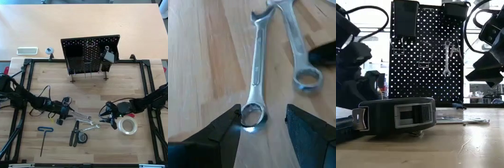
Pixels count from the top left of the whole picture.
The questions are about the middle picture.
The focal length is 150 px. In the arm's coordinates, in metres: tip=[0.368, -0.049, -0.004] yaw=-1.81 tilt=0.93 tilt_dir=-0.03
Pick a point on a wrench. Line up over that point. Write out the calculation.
Wrench: at (257, 80)
Where the gripper would land: (267, 114)
Offset right in the image ~ -0.006 m
Offset up in the image ~ 0.030 m
Image right, in the arm's axes = (cos(yaw), sin(yaw)) = (cos(-1.81), sin(-1.81)) = (-0.237, -0.972)
Image up, in the arm's axes = (-sin(yaw), cos(yaw)) = (0.972, -0.237)
Move = offset right * image right + offset up * image up = -0.006 * (-0.237, -0.972) + 0.030 * (0.972, -0.237) = (0.031, -0.001) m
Target = tip + move = (0.368, -0.049) + (0.031, -0.001) = (0.399, -0.050) m
Distance to move = sqrt(0.031**2 + (-0.001)**2) = 0.031 m
Lined up to begin with (within 0.02 m)? 0.031 >= 0.02, so no
